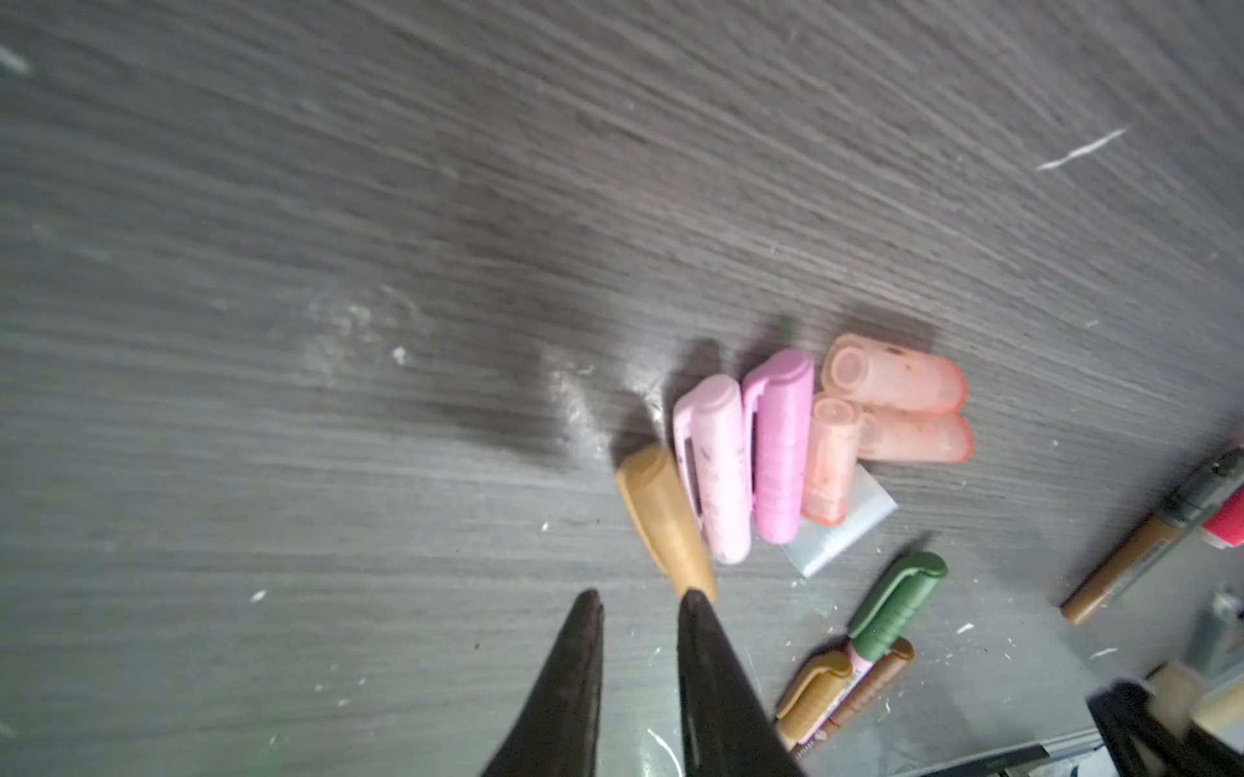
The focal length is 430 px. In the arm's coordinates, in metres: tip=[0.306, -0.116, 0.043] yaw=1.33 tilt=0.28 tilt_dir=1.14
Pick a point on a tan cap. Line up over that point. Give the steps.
Tan cap: at (663, 522)
Where the gripper would land: (602, 507)
Offset right in the image ≈ 0.012 m
Offset up in the image ≈ 0.008 m (measured parallel to the ground, though from here the point appears below the landing spot)
Image right, in the arm's axes = (cos(yaw), sin(yaw)) = (cos(1.33), sin(1.33)) = (0.238, 0.971)
Image up, in the arm's axes = (-sin(yaw), cos(yaw)) = (-0.971, 0.238)
Move = offset right × image right + offset up × image up = 0.012 × (0.238, 0.971) + 0.008 × (-0.971, 0.238) = (-0.005, 0.014) m
Target = tip + move = (0.306, -0.116) + (-0.005, 0.014) = (0.301, -0.102) m
Length of the move = √((-0.005)² + 0.014²) = 0.015 m
Lined up to begin with (within 0.02 m)? 0.015 < 0.02, so yes
